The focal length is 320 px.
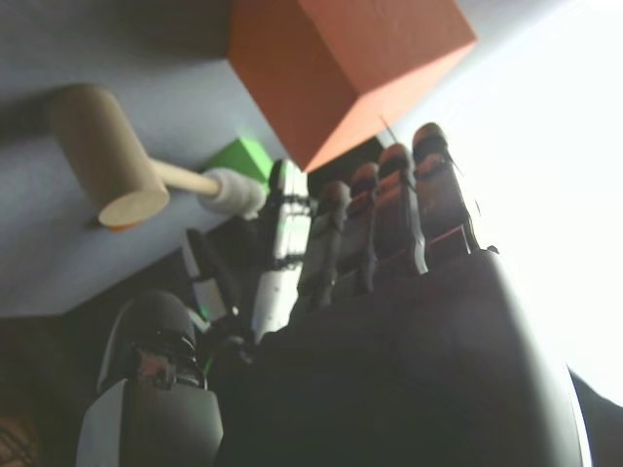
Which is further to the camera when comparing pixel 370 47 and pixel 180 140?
pixel 180 140

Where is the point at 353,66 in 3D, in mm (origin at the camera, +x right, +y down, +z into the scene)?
(10, -91, 160)

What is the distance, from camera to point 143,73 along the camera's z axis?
20.3 cm

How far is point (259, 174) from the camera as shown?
398mm

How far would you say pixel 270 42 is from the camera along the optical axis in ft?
0.622

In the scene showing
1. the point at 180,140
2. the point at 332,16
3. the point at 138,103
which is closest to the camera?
the point at 332,16

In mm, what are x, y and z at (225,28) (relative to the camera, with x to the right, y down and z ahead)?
(-72, -147, 212)

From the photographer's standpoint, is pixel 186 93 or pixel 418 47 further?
pixel 186 93

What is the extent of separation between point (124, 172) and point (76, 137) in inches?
1.36

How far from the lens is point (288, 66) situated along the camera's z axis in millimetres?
188

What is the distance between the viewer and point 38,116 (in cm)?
17.9

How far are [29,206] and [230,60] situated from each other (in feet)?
0.650

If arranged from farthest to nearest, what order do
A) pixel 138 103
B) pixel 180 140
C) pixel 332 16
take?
pixel 180 140, pixel 138 103, pixel 332 16

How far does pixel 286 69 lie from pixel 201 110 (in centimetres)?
13.0

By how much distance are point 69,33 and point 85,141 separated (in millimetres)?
51

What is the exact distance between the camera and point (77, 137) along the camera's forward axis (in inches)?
6.80

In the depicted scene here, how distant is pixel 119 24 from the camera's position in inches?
6.34

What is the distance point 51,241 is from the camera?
0.329 metres

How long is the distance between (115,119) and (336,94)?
0.127 meters

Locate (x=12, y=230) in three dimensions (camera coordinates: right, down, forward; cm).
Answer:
(-27.1, -1.6, 26.4)

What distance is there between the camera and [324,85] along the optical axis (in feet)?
0.569

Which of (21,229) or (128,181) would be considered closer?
(128,181)

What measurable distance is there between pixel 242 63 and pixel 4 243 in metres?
0.262
